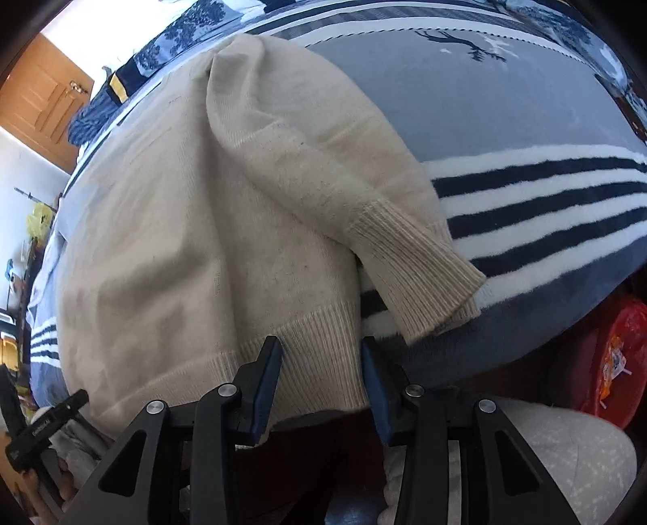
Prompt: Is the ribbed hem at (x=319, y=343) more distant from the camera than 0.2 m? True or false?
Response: false

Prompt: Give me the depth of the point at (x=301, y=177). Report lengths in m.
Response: 0.124

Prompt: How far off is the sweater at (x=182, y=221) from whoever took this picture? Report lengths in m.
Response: 0.148

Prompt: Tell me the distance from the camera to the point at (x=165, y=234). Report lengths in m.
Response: 0.152

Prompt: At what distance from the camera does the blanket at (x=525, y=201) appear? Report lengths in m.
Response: 0.100

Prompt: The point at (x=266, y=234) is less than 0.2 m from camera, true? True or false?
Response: true

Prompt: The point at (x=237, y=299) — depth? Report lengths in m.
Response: 0.134

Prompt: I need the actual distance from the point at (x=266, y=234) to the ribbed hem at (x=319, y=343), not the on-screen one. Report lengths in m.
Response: 0.068

